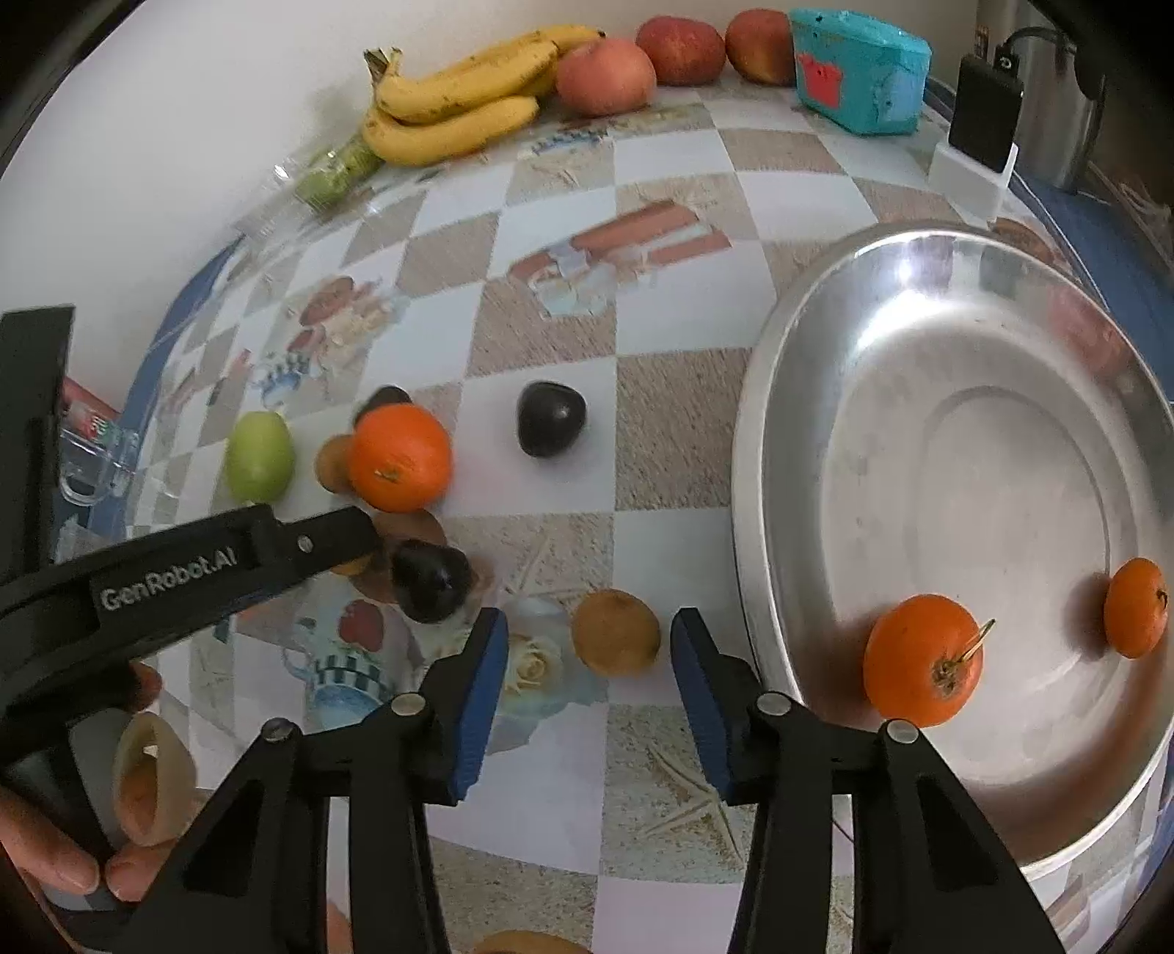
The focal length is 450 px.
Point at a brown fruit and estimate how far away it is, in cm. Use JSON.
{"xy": [614, 632], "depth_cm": 12.0}
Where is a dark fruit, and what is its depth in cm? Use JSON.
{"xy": [430, 579], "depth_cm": 13.7}
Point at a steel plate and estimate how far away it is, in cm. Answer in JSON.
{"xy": [916, 410], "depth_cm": 12.6}
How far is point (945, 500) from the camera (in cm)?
11.5
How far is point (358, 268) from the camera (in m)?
0.244
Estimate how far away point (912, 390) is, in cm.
12.8
